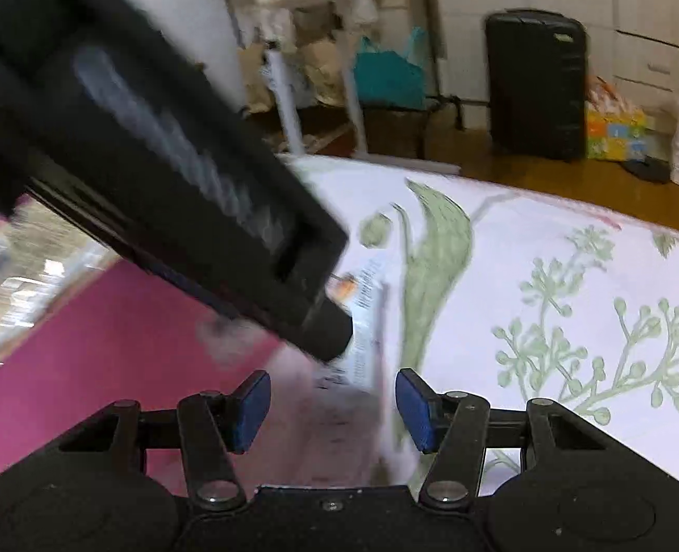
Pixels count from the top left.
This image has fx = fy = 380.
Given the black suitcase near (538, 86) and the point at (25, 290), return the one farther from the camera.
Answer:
the black suitcase near (538, 86)
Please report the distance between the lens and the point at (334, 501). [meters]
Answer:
approx. 0.053 m
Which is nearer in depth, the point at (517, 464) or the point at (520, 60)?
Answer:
the point at (517, 464)
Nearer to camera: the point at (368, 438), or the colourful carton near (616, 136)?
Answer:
the point at (368, 438)
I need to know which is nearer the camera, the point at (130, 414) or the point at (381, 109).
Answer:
the point at (130, 414)
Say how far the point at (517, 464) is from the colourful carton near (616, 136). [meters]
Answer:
approx. 1.494 m
